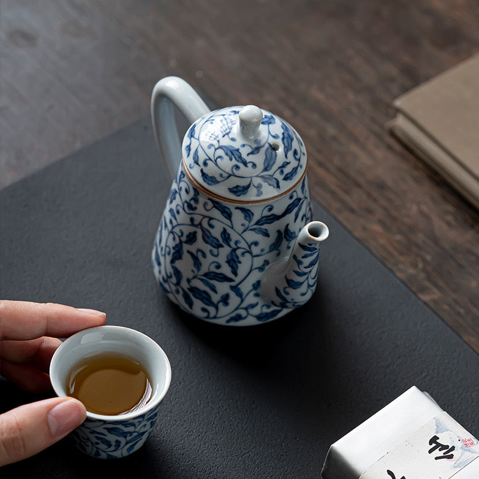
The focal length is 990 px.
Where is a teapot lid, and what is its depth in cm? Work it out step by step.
Pixel: (244, 154)
Edge pixels: (182, 146), (305, 162)
Size in pixels = sqrt((305 - 182)**2 + (162 - 146)**2) = 124 px
Actual size ~ 6.3 cm
Distance from the camera = focal length * actual size / size in pixels = 990 * 6.3 / 124 = 50.3 cm
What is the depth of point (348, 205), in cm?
66.6
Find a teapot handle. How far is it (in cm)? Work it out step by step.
Pixel: (166, 116)
Edge pixels: (171, 177), (177, 76)
Size in pixels = sqrt((177 - 171)**2 + (177 - 76)**2) = 101 px
Actual size ~ 5.7 cm
Distance from the camera = focal length * actual size / size in pixels = 990 * 5.7 / 101 = 55.9 cm
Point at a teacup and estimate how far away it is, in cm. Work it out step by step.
Pixel: (119, 425)
Edge pixels: (107, 326), (121, 456)
Size in pixels = sqrt((121 - 107)**2 + (456 - 326)**2) = 131 px
Actual size ~ 6.6 cm
Distance from the camera = focal length * actual size / size in pixels = 990 * 6.6 / 131 = 49.9 cm
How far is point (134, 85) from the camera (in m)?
0.724
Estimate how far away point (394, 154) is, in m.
0.699
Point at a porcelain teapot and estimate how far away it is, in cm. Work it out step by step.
Pixel: (232, 211)
Edge pixels: (184, 80), (259, 323)
Size in pixels = sqrt((259 - 184)**2 + (323 - 80)**2) = 254 px
Actual size ~ 13.3 cm
Distance from the camera = focal length * actual size / size in pixels = 990 * 13.3 / 254 = 51.8 cm
